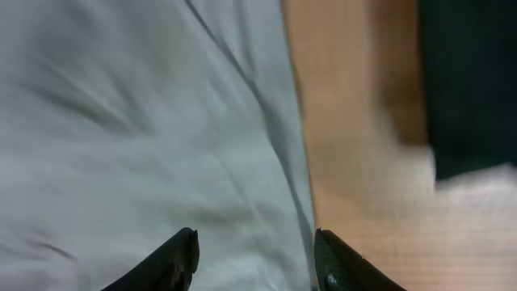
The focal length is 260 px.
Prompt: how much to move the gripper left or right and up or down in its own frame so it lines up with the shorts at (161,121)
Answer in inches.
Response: 2.1 to the left, 0.8 up

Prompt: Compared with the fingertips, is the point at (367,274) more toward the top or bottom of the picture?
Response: bottom

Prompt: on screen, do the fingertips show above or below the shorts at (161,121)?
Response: below

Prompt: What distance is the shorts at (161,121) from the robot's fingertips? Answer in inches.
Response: 3.5

